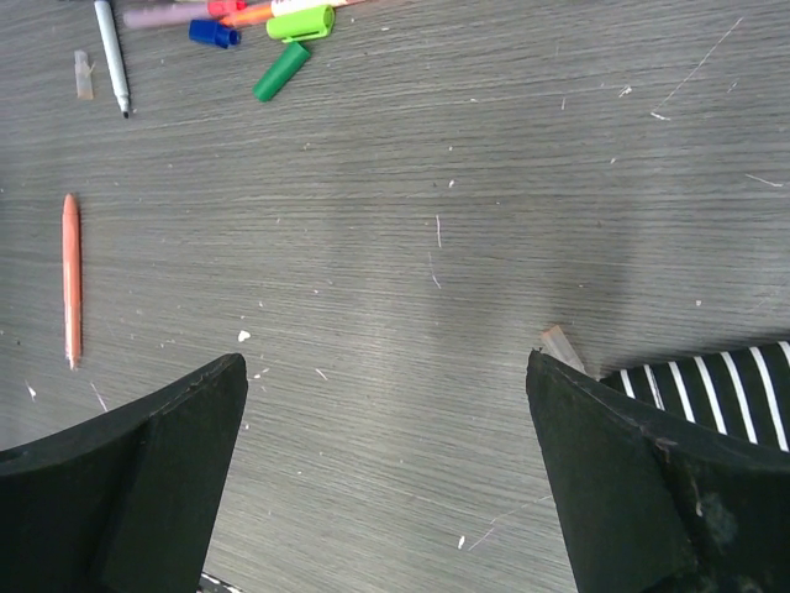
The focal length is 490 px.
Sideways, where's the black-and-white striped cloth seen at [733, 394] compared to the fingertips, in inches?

right by 5.4 inches

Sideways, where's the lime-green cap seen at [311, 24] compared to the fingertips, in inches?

left by 1.6 inches

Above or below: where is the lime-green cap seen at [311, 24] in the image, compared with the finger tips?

above

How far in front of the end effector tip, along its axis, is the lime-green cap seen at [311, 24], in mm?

205 millimeters

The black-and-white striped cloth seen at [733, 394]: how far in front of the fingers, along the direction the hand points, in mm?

11 millimeters

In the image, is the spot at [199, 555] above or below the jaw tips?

below

